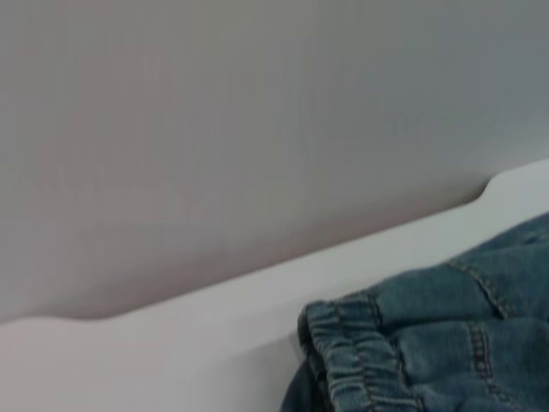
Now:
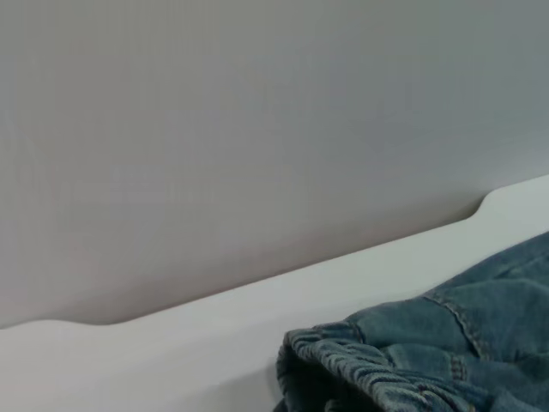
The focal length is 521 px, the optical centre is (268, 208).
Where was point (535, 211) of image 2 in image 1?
[542, 192]
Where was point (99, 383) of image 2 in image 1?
[100, 375]
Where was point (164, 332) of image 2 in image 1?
[165, 322]
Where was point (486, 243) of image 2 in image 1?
[494, 224]
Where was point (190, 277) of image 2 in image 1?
[190, 266]
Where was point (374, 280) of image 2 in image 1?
[381, 264]
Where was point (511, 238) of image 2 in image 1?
[520, 218]
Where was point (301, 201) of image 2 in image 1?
[303, 184]
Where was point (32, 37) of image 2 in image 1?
out of view
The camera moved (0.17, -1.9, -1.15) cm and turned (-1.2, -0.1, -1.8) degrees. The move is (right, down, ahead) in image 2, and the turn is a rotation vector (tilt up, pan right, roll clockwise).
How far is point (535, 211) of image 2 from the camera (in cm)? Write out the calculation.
Match in image 1: (542, 192)
Lens distortion: small
Corrected for the turn = (542, 192) rotated by (1.2, 0.1, 1.8) degrees = (544, 190)
Shift in y = 190 - 211 = -21 px
Pixels from centre = 190 - 208 = -18 px
Depth = (focal length * move down - pixels from centre * move ahead) / shift = (521 * (-1.9) - (-18) * (-1.15)) / (-21) = (-989.9 - 20.7) / (-21) = -1010.6 / (-21) = 48.1 cm
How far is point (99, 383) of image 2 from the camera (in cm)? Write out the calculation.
Match in image 1: (100, 375)
Lens distortion: small
Corrected for the turn = (100, 375) rotated by (1.2, 0.1, 1.8) degrees = (97, 358)
Shift in y = 358 - 383 = -25 px
Pixels from centre = 358 - 208 = 150 px
Depth = (focal length * move down - pixels from centre * move ahead) / shift = (521 * (-1.9) - 150 * (-1.15)) / (-25) = (-989.9 - (-172.5)) / (-25) = -817.4 / (-25) = 32.7 cm
